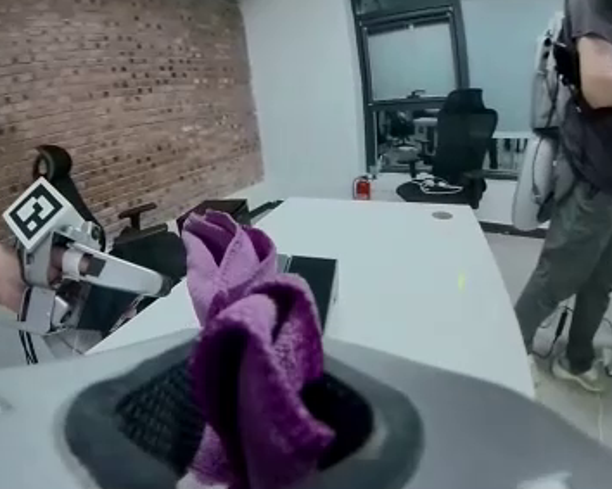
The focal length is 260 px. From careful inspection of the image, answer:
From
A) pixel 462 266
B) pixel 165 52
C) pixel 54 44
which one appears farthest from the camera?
pixel 165 52

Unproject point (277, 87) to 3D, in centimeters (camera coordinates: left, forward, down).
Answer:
(23.4, 227.9, -154.1)

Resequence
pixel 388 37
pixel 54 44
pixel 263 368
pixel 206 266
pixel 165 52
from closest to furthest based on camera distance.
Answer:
pixel 263 368 < pixel 206 266 < pixel 54 44 < pixel 165 52 < pixel 388 37

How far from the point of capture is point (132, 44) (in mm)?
1241

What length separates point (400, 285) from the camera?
461 mm

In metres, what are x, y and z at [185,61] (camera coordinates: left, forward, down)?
(0.940, 1.665, -1.503)

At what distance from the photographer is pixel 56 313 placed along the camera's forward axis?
0.191 metres

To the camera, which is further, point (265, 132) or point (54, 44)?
point (265, 132)

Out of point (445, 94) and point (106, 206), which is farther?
point (445, 94)

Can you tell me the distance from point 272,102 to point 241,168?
749 mm

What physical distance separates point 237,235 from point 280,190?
275.9 cm

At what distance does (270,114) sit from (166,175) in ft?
4.182

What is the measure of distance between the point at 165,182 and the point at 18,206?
1.853m

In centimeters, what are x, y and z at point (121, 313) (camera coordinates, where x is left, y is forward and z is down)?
(19.5, 23.9, 8.2)

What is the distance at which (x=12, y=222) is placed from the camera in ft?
0.538

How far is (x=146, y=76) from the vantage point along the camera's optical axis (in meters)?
1.416

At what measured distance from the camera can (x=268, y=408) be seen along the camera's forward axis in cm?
7.2

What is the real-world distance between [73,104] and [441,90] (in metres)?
2.772

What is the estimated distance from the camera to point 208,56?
1838 mm

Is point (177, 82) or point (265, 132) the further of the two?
point (265, 132)

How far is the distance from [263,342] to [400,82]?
2615mm

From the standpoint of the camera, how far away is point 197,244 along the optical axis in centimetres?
12.1

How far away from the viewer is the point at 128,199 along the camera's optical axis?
1545mm
